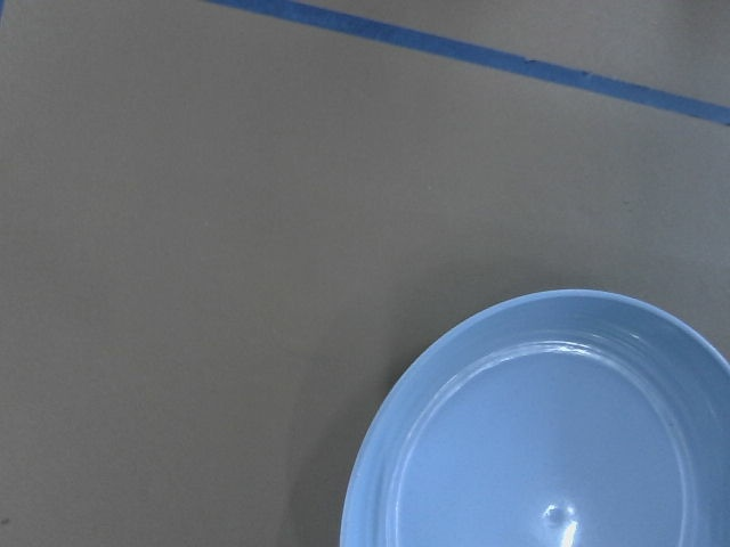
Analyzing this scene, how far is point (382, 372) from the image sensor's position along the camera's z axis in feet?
0.762

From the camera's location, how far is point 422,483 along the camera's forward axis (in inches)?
8.76

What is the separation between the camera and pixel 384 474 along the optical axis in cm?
21.5

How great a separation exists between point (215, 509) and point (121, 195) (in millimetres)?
134

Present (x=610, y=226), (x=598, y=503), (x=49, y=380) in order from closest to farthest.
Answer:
(x=49, y=380), (x=598, y=503), (x=610, y=226)

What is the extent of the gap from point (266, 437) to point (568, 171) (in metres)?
0.186

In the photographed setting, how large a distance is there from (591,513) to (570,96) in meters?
0.196

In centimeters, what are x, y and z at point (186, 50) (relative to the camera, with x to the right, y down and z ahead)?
(-7.7, -9.7, 22.7)

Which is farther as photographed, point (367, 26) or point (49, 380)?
point (367, 26)

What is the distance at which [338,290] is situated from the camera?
0.232 metres

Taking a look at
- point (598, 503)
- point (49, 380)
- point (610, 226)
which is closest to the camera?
point (49, 380)

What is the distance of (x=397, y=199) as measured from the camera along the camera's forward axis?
24.0cm

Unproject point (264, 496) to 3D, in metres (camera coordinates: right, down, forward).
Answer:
(-0.042, 0.091, 0.219)

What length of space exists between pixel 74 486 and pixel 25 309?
7.2cm

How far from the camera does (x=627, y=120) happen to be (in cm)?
26.6

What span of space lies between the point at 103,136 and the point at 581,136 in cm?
21.8

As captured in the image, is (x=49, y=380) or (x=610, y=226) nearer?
(x=49, y=380)

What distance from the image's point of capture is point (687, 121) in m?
0.273

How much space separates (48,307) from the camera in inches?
8.23

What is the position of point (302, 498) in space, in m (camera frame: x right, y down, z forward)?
(-0.026, 0.093, 0.222)

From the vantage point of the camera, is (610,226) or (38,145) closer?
(38,145)

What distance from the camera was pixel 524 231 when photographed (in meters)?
0.250

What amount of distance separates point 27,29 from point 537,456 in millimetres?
280
